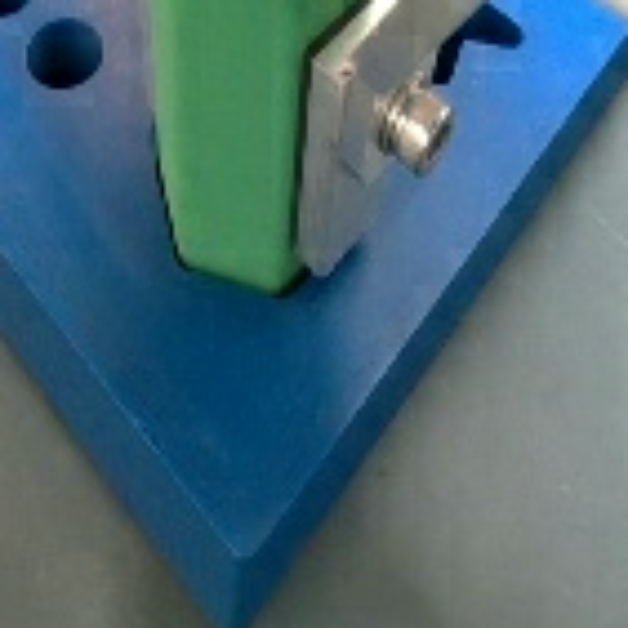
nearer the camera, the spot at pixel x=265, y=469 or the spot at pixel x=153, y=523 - The spot at pixel x=265, y=469
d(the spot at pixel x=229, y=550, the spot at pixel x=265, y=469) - 1.2 centimeters
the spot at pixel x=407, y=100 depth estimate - 11.0 centimeters
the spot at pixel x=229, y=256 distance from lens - 13.3 centimeters
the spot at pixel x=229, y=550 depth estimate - 12.0 centimeters
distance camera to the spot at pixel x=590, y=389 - 20.1 centimeters
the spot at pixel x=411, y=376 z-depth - 16.1 centimeters
